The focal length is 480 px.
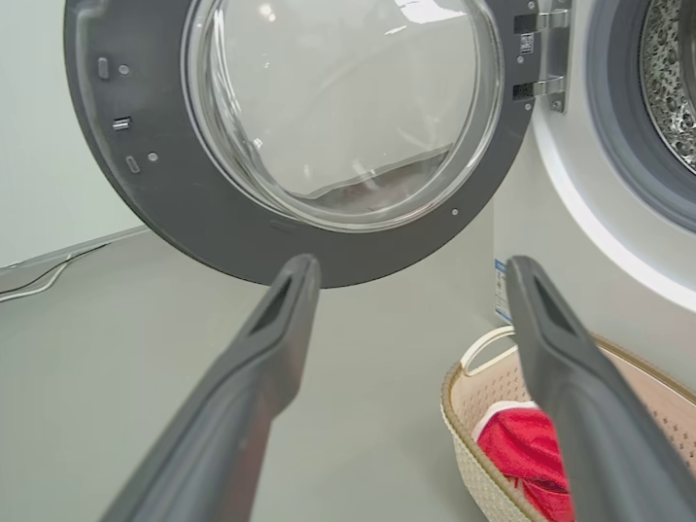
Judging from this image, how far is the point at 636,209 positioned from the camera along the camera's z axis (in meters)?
0.476

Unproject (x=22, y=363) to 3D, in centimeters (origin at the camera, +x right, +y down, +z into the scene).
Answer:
(-59.1, 18.6, 90.7)

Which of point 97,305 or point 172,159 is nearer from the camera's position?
point 172,159

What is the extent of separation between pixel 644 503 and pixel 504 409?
44.8 centimetres

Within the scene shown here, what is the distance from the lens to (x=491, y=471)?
41.9 cm

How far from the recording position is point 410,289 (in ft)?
3.135

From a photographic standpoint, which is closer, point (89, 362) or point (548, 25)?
point (548, 25)

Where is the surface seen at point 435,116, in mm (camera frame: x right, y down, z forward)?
(83, -137, 447)

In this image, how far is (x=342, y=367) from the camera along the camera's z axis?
775mm

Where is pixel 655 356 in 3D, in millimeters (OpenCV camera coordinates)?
(342, 107, 498)

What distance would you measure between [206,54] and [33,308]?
94.9cm

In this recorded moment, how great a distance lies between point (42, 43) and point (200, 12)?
78.5 cm

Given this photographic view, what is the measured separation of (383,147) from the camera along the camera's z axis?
17.38 inches

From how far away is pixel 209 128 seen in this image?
0.405m

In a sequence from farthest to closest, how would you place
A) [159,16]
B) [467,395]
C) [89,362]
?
[89,362] > [467,395] > [159,16]

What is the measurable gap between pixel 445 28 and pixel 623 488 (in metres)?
0.423

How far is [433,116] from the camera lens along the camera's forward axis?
17.57 inches

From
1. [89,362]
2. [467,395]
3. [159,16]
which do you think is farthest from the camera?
[89,362]

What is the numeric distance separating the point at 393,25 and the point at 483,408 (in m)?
0.411

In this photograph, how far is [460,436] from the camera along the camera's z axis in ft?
1.571

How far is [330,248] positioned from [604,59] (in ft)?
1.078

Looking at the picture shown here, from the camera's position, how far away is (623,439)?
0.066 m

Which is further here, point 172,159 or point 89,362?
point 89,362
